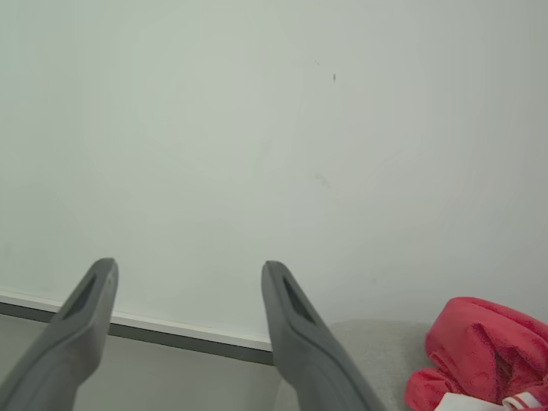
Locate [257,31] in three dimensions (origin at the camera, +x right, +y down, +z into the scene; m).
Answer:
(-0.024, -0.243, 0.526)

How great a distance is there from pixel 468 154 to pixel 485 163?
0.096 feet

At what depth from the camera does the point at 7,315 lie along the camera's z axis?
0.713 m

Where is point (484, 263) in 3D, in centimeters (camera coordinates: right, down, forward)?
(34.3, 9.8, 68.6)

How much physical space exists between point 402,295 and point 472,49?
0.405 m

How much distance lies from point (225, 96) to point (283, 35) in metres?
0.115

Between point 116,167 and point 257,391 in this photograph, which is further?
point 257,391

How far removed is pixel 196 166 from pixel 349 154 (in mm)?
240

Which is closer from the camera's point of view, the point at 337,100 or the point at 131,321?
the point at 337,100

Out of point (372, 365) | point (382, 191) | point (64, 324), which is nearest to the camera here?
point (64, 324)

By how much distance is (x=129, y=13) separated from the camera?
505 mm

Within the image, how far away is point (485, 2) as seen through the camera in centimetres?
52.5

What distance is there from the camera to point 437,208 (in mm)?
644

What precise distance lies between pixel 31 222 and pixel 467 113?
2.477 feet

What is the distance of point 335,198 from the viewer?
24.87 inches

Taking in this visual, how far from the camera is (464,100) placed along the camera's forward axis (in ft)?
1.887

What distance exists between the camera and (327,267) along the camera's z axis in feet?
2.253

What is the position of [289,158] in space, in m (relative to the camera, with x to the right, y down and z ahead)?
(0.021, -0.073, 0.602)

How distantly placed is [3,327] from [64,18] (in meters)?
0.642

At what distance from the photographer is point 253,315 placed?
2.394 feet

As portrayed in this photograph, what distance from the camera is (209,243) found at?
0.661 m

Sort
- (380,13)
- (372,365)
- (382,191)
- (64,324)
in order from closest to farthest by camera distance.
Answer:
1. (64,324)
2. (372,365)
3. (380,13)
4. (382,191)

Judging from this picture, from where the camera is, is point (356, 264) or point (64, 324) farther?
point (356, 264)
